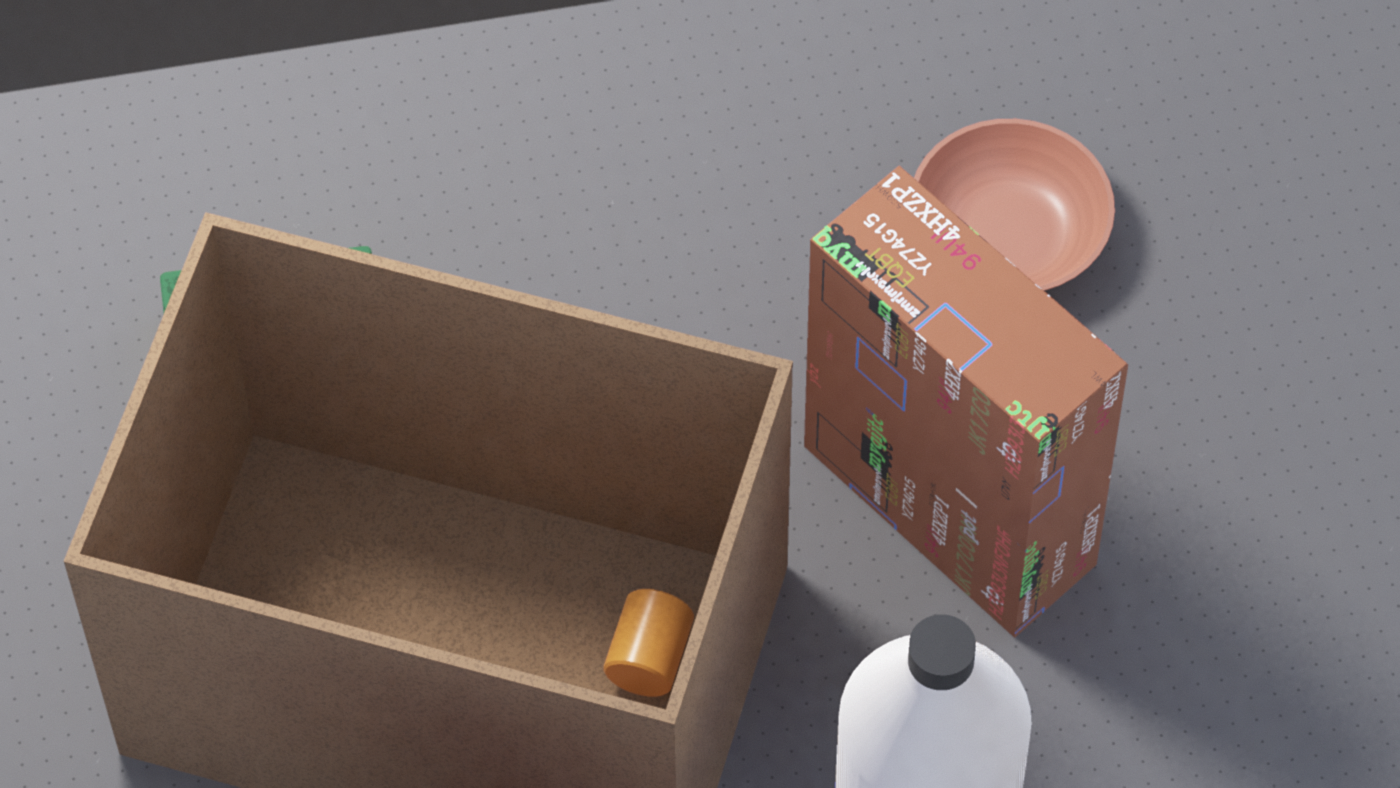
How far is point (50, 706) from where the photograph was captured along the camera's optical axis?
2.310m

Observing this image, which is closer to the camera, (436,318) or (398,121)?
(436,318)

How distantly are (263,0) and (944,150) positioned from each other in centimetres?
118.2

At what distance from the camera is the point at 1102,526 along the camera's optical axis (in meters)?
2.307

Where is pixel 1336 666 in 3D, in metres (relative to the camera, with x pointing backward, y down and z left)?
(-2.317, 0.141, -0.330)

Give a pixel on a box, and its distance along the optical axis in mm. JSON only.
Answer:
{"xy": [959, 400], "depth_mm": 2179}

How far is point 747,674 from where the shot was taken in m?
2.292

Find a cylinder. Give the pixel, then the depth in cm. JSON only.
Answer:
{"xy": [648, 642], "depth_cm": 228.3}

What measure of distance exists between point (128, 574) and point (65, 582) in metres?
0.253

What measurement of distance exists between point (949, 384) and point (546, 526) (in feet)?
0.921

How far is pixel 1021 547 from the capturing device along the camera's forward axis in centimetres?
223.9

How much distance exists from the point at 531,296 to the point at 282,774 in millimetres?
284

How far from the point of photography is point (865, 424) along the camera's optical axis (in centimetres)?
229.3

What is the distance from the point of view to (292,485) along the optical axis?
7.771 ft

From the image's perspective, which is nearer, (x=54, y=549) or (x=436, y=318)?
(x=436, y=318)

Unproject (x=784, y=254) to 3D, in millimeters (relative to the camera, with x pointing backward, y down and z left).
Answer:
(-2439, -76, -46)

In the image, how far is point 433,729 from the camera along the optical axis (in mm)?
2149

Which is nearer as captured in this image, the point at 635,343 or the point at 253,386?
the point at 635,343

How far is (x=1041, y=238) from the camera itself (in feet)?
8.000
